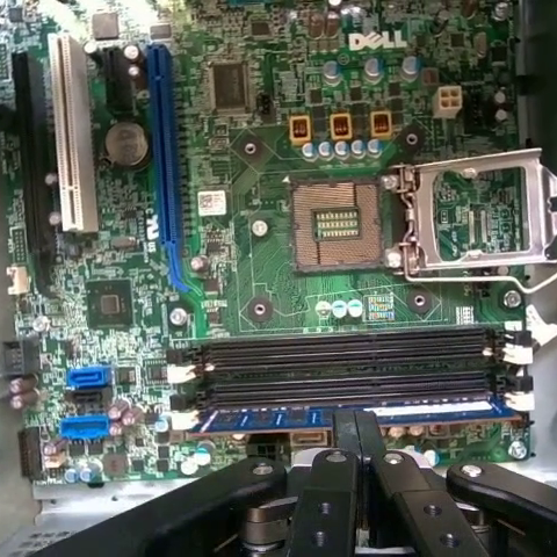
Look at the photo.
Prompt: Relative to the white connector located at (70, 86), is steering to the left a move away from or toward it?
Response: toward

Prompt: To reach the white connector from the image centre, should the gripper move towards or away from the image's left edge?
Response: towards

